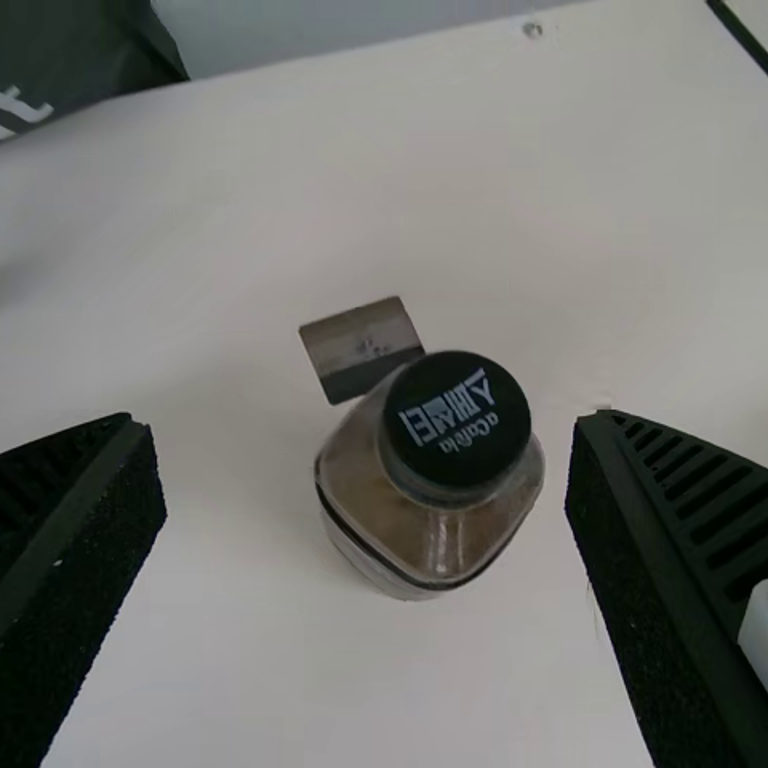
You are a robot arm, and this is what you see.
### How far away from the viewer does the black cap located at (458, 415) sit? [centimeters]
Around 16.1 centimeters.

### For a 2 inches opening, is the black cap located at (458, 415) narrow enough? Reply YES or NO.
YES.

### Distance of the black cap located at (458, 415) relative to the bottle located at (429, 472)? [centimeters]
Around 1.7 centimeters.

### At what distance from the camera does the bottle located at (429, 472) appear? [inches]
Around 6.0 inches.

